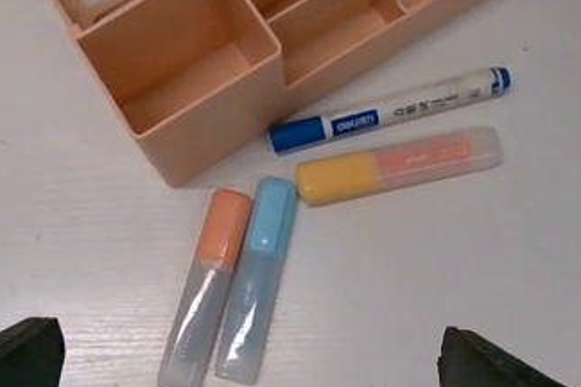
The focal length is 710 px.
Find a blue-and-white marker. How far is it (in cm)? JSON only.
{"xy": [479, 85], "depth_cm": 40.6}
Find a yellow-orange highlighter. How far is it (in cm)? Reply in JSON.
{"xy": [352, 174], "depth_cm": 39.6}
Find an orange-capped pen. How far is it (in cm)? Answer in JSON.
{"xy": [225, 226], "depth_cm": 39.4}
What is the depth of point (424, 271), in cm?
40.1
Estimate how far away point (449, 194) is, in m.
0.409
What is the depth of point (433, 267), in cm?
40.1
